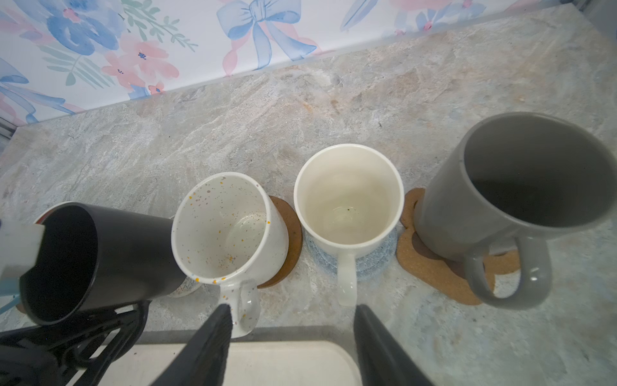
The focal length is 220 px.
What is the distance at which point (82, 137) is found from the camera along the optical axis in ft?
1.468

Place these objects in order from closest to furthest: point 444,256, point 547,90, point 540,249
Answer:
point 540,249 → point 444,256 → point 547,90

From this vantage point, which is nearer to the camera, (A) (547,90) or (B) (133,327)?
(B) (133,327)

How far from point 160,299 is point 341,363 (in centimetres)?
22.7

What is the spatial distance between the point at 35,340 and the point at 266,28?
1.486 ft

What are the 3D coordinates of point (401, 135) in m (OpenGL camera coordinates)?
(0.151, 0.074, -0.296)

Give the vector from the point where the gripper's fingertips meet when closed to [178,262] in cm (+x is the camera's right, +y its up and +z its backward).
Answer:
(-9.0, -0.1, -8.0)

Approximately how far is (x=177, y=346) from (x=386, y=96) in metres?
0.412

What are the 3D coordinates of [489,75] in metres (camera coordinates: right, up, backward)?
(0.279, 0.155, -0.304)

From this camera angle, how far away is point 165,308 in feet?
0.888

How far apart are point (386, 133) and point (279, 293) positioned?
24.4 cm

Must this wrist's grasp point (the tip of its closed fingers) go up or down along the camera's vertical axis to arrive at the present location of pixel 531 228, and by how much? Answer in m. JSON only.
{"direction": "up", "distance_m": 0.032}

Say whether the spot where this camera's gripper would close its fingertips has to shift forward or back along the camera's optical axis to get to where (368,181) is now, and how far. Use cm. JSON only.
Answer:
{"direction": "forward", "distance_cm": 10.7}

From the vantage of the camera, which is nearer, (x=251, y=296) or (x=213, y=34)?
(x=251, y=296)

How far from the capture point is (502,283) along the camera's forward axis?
211mm

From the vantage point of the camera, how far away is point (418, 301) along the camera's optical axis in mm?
219

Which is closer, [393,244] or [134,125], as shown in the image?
[393,244]

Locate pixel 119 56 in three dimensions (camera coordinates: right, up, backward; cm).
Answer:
(-32.7, 24.5, -41.2)

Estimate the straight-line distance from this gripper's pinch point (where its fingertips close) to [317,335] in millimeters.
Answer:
160

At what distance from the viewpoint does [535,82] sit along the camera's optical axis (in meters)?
0.286

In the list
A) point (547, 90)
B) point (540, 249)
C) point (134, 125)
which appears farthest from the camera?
point (134, 125)

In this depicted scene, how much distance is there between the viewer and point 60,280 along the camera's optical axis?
0.595 feet

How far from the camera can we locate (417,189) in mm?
259

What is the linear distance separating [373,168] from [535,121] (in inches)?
4.18

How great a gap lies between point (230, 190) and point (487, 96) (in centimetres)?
35.7

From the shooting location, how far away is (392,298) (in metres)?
0.224

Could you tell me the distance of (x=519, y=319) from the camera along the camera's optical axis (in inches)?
7.79
